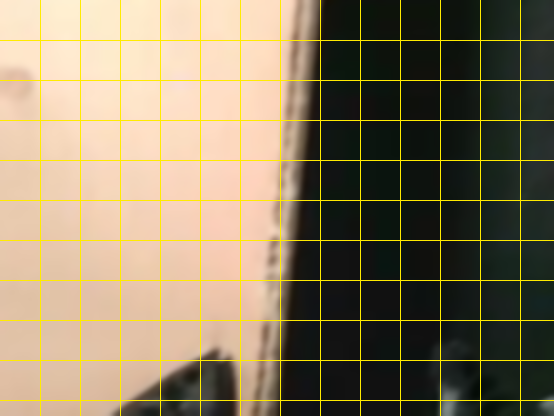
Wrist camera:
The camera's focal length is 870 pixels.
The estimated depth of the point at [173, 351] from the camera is 15 centimeters.
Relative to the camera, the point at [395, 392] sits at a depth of 15 centimeters.
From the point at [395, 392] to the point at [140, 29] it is 8 centimeters.
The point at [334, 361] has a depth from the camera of 15 centimeters.
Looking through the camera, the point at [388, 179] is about 15 centimeters away.
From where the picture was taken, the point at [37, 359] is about 16 centimeters away.
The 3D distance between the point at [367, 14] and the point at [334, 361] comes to 6 centimeters.
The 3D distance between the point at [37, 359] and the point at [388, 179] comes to 7 centimeters.
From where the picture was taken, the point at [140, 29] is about 16 centimeters away.
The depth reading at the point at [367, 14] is 15 centimeters.
